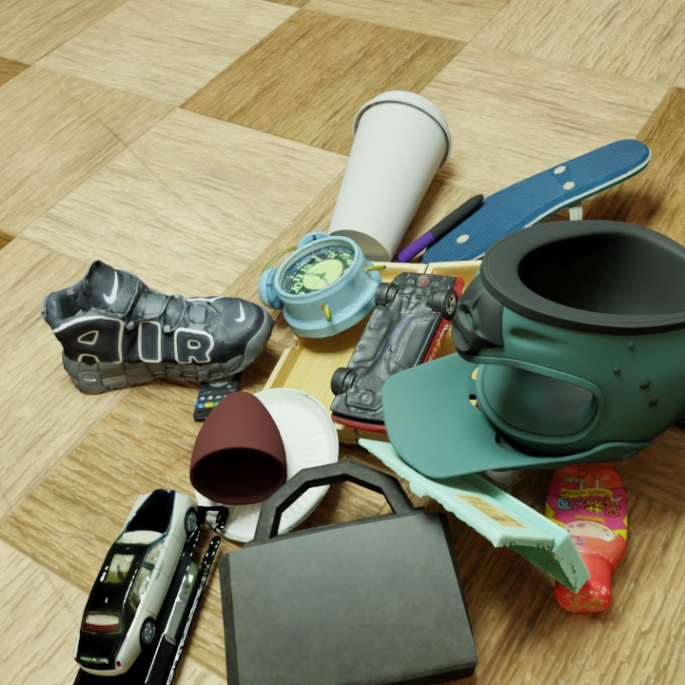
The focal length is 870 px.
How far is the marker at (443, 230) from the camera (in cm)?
105.3
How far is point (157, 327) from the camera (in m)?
0.878
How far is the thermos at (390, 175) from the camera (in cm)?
108.1
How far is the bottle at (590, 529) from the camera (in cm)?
76.8
